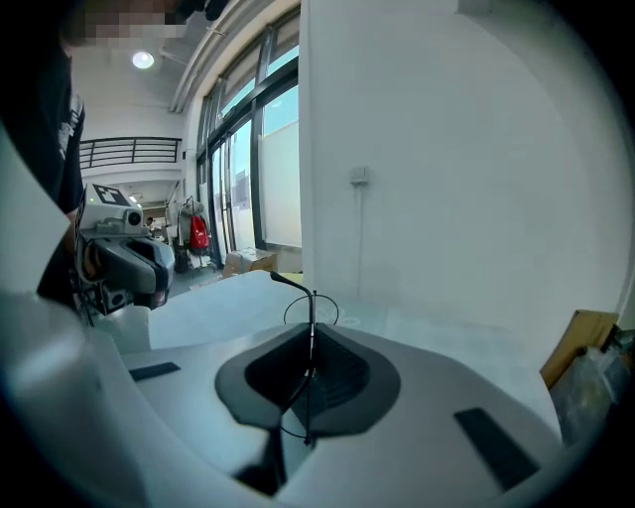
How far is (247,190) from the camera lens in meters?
1.736

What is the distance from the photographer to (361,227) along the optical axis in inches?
27.65

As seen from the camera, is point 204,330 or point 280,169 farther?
point 280,169

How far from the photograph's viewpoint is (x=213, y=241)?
8.419 feet

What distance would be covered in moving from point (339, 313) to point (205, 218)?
3056 mm

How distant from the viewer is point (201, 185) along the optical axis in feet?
9.222

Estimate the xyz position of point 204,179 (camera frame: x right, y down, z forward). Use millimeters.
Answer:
(-2443, -1590, 2670)

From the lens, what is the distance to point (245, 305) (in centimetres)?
48.2

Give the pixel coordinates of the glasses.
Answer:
[309, 303]

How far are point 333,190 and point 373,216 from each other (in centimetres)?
24.8

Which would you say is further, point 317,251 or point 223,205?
point 223,205

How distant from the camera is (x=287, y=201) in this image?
1.418 metres

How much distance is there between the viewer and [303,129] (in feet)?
2.471

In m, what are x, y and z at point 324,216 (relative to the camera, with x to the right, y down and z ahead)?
(0.052, -0.188, 0.808)

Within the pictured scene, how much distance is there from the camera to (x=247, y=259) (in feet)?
3.990

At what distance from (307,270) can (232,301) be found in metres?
0.513

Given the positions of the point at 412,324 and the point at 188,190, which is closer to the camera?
the point at 412,324

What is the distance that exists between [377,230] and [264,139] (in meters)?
1.676
